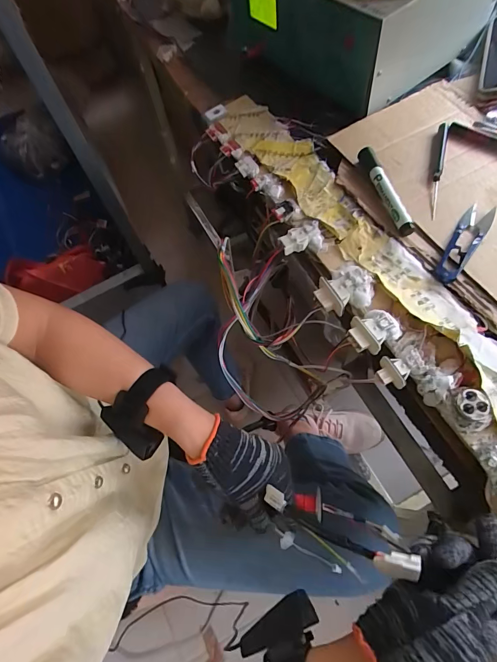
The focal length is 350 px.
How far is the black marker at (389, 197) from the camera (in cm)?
42.4
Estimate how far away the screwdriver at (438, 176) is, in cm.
43.6
